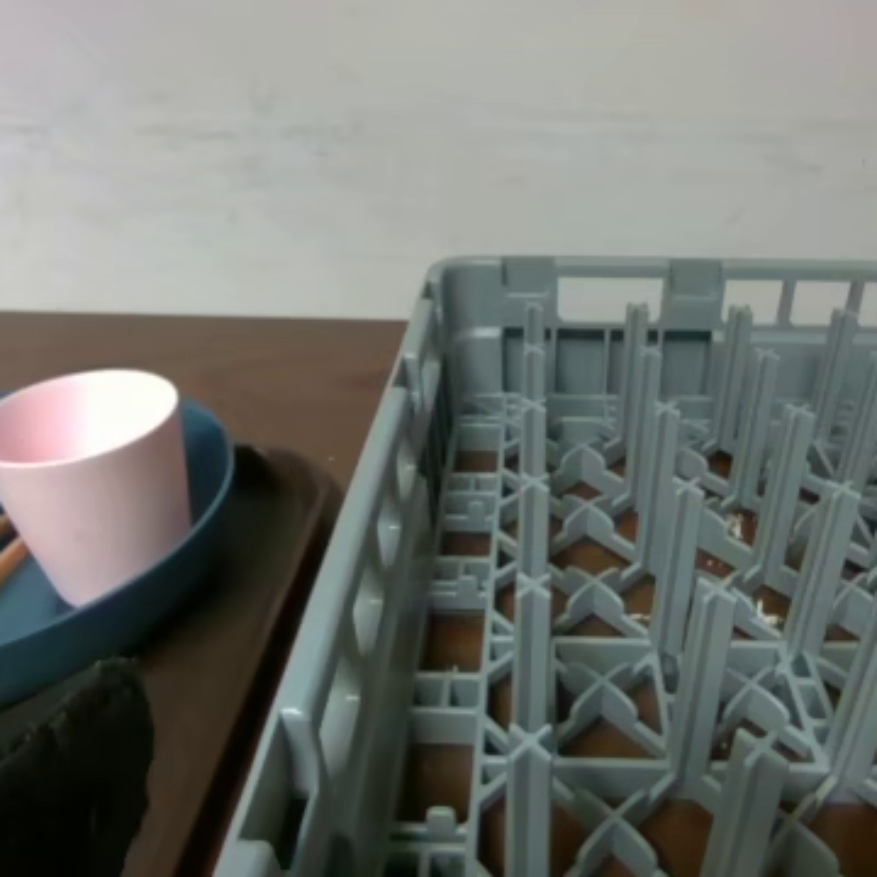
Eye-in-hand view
**Question:** How far does the TCP still need to travel forward to reach the level of the dark brown serving tray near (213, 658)?
a) 17.5 cm
b) 30.8 cm
c) 9.9 cm
**Answer:** a

**Question:** Along the line the hand is pointing, how far ahead of the fingertips does the pink cup lie?
a) 8.7 cm
b) 26.6 cm
c) 18.4 cm
d) 12.7 cm
**Answer:** c

**Question:** Would you need to slide right to line up with the dark brown serving tray?
a) No
b) Yes
**Answer:** a

